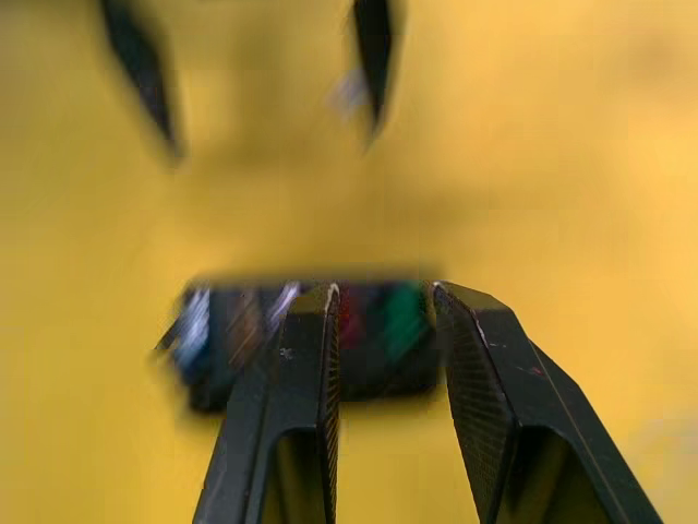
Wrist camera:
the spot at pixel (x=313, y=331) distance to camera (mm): 73
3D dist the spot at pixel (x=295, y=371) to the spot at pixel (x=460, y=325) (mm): 32
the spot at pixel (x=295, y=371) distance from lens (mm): 66
